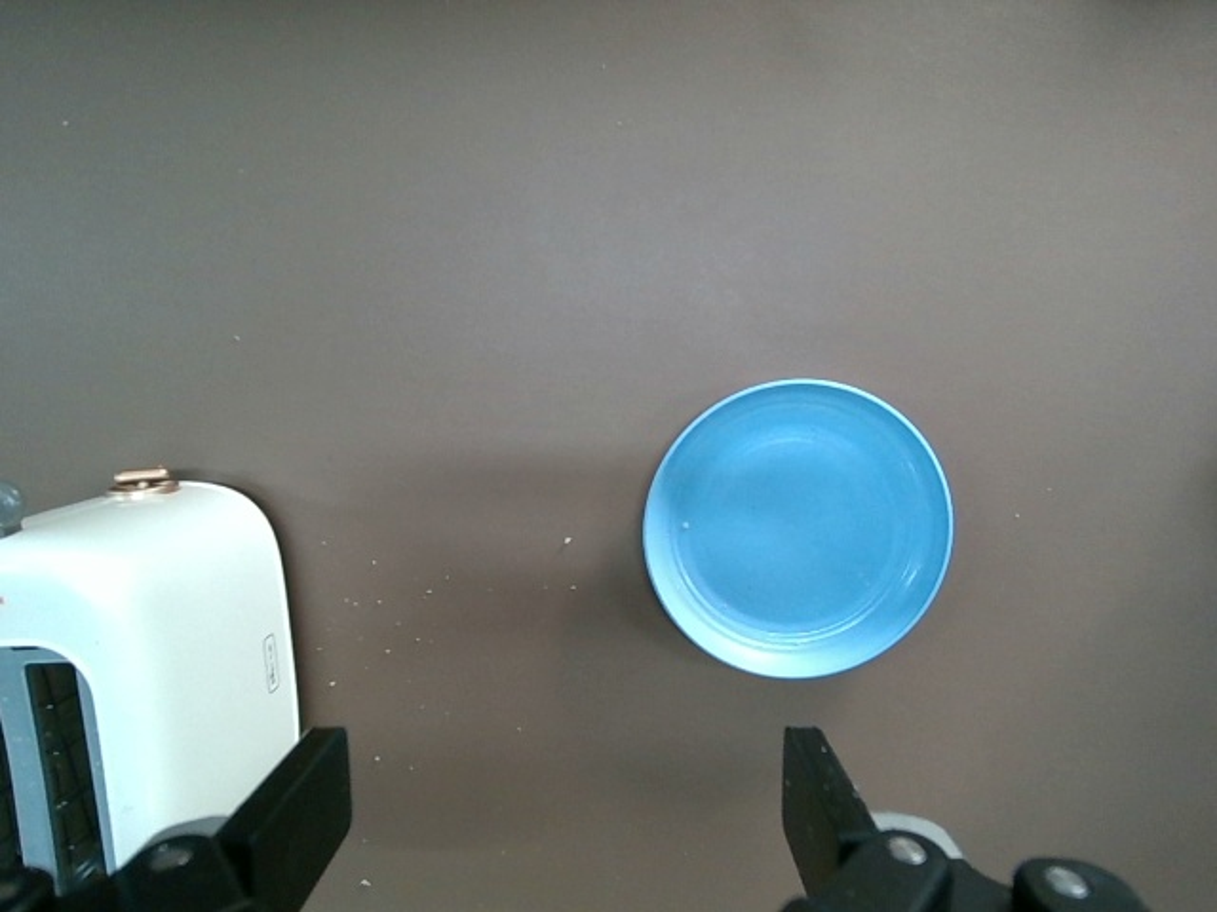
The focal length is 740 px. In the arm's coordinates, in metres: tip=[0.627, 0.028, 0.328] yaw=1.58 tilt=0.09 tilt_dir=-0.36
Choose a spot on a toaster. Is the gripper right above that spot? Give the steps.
Toaster: pixel (149, 707)
Where the gripper would land: (616, 470)
Offset right in the picture ≈ -0.229 m
Offset up in the picture ≈ -0.089 m
Picture right, in the arm's axes = (cos(yaw), sin(yaw)) = (cos(1.58), sin(1.58)) = (-0.009, 1.000)
Picture up, in the arm's axes = (-sin(yaw), cos(yaw)) = (-1.000, -0.009)
Move = offset right * picture right + offset up * picture up = -0.229 * (-0.009, 1.000) + (-0.089) * (-1.000, -0.009) = (0.091, -0.228) m
New position = tip + move = (0.627, 0.028) + (0.091, -0.228) = (0.718, -0.200) m
Length of the move = sqrt(0.091^2 + (-0.228)^2) = 0.245 m
Lined up (within 0.02 m)? 0.245 >= 0.02, so no
